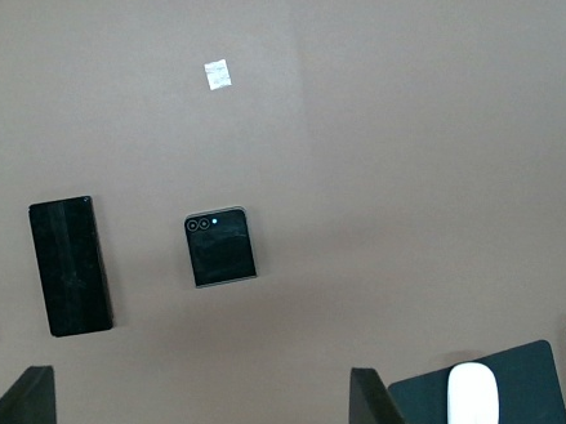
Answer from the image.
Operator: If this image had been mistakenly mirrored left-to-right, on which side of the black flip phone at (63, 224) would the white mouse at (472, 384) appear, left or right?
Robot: Left.
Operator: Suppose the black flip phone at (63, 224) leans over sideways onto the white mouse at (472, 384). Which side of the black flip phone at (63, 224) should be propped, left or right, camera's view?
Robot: Right.
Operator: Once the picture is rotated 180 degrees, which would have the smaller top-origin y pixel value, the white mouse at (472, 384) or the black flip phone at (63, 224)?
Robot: The white mouse.
